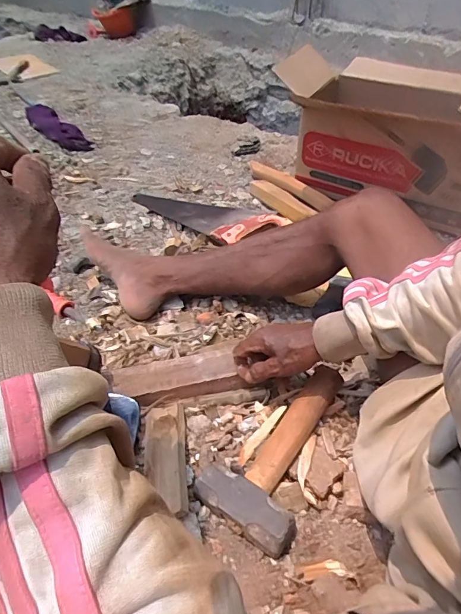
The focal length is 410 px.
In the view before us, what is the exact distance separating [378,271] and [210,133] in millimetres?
976

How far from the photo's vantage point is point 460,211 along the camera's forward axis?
914 mm

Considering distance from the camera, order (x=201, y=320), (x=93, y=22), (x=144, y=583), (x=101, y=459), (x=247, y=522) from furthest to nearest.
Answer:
(x=93, y=22) → (x=201, y=320) → (x=247, y=522) → (x=101, y=459) → (x=144, y=583)

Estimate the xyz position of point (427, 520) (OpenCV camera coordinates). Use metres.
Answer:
(0.152, 0.164, 0.322)

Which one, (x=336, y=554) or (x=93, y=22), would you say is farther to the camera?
(x=93, y=22)

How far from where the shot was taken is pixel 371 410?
0.493 metres

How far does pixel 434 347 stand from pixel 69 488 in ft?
1.277

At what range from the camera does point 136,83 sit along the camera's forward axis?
182.4 cm

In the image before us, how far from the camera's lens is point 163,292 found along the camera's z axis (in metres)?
0.695

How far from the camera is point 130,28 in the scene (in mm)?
2088

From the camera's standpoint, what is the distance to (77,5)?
1.861 m

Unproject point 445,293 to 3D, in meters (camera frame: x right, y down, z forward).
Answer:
(0.212, -0.013, 0.405)

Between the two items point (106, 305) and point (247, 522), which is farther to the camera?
point (106, 305)

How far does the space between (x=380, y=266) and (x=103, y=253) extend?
460 millimetres

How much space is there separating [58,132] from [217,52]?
1.649 meters

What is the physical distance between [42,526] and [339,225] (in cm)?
55.6

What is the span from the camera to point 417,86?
1047 mm

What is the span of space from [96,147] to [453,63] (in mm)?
1983

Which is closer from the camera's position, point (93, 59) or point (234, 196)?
point (234, 196)

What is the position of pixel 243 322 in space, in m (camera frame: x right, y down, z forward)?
(0.022, 0.027, 0.705)

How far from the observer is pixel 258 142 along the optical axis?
50.59 inches

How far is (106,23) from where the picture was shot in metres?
2.006

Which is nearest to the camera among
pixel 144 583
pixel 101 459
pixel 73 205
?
pixel 144 583
